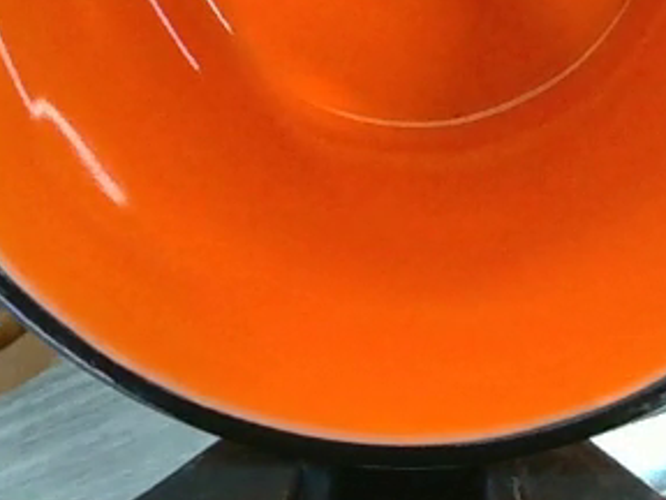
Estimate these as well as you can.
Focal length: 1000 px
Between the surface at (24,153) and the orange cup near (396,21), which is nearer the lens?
the surface at (24,153)
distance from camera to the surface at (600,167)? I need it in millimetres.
123 millimetres
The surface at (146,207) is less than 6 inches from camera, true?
yep
